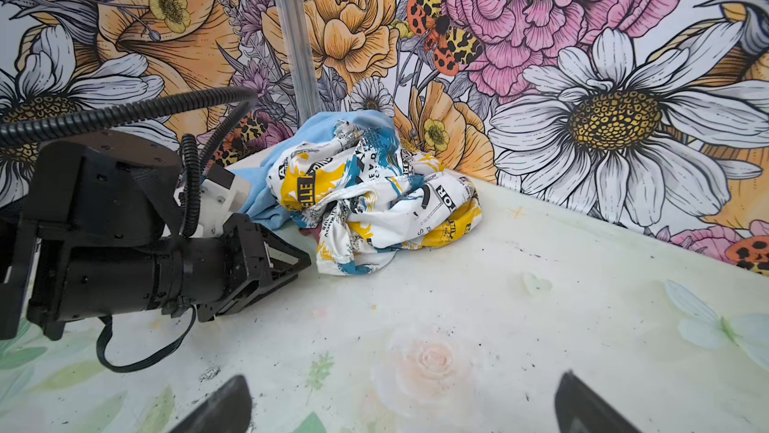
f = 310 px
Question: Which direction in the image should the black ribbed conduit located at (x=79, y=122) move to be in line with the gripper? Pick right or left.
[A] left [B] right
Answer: [B] right

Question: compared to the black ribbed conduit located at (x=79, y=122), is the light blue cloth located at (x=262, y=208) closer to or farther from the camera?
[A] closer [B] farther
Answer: [B] farther

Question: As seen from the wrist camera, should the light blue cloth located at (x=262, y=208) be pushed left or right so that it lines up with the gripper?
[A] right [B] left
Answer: [A] right

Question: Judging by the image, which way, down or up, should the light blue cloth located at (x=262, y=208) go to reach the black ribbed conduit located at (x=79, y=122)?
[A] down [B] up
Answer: [B] up

